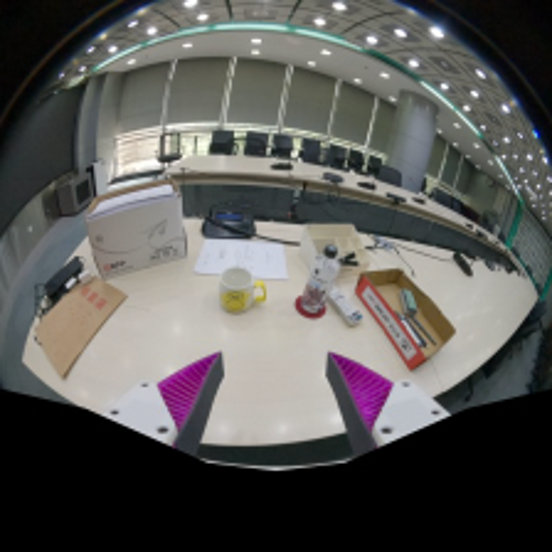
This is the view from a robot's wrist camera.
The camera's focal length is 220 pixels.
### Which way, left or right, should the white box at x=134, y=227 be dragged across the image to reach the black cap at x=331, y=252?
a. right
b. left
a

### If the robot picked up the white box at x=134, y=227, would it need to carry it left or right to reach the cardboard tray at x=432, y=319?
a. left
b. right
b

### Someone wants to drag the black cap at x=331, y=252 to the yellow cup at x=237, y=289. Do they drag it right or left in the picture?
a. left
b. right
a

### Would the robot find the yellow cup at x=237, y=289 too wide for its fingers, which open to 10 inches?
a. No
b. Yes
a

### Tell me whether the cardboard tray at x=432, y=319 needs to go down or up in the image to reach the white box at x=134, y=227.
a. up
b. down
a

